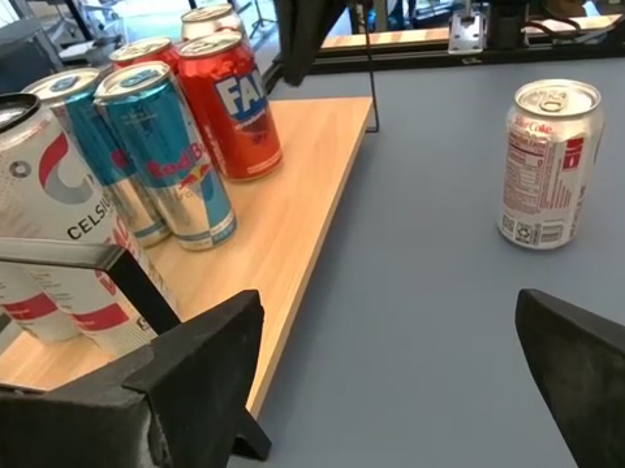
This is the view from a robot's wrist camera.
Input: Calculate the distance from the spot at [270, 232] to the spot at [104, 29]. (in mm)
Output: ~4021 millimetres
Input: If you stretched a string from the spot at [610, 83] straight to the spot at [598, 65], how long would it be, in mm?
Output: ~72 millimetres
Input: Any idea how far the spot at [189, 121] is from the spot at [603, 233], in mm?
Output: ~363 millimetres
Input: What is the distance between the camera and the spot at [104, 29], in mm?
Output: ~3620 millimetres
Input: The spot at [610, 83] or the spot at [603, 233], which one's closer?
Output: the spot at [603, 233]
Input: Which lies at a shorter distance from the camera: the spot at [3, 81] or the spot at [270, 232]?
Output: the spot at [270, 232]
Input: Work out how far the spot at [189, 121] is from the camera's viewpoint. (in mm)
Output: ~304 millimetres
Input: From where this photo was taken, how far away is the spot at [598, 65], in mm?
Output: ~619 millimetres
